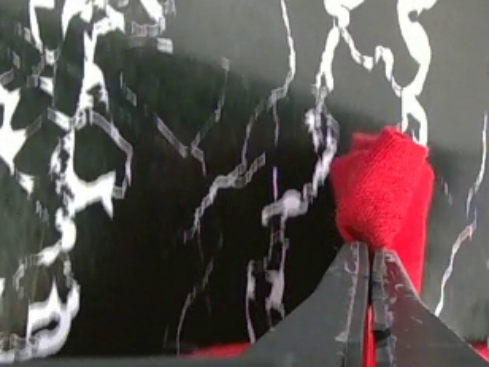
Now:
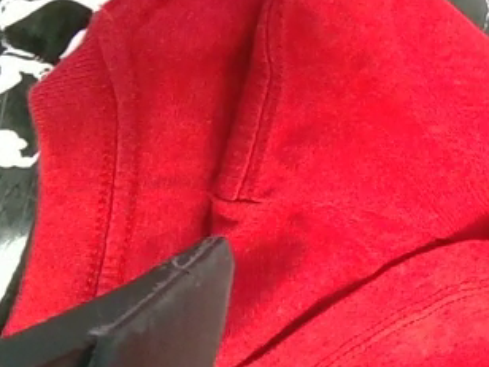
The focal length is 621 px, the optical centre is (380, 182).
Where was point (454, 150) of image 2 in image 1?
out of view
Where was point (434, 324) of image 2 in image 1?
out of view
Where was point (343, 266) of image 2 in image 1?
out of view
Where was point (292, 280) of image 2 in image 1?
out of view
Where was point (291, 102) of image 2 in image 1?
out of view
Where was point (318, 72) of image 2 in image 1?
out of view
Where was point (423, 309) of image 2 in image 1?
out of view
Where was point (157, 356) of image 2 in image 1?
on the gripper
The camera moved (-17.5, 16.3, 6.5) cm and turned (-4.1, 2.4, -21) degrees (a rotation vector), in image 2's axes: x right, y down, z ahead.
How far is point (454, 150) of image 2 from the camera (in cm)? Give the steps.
Match in image 1: out of view, so can't triangulate
Estimated depth ≈ 20.1 cm
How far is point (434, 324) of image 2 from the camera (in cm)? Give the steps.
Match in image 1: out of view, so can't triangulate
Estimated depth ≈ 22.2 cm
